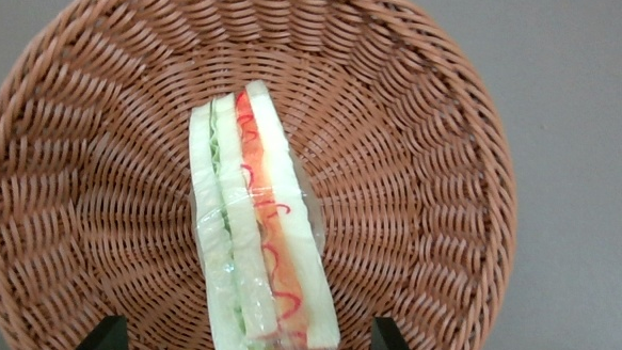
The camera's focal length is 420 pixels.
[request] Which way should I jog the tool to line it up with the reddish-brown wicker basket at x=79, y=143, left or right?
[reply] Left.
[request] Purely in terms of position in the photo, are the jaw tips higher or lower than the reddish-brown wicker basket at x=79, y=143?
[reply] The jaw tips are lower in the photo.
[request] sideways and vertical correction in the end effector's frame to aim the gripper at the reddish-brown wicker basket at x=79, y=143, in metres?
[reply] It's 0.113m left and 0.066m up in the gripper's frame.
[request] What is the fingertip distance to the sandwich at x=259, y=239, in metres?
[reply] Around 0.033m to the sandwich at x=259, y=239.
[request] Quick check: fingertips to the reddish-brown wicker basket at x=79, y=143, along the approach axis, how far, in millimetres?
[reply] The reddish-brown wicker basket at x=79, y=143 is 104mm ahead.
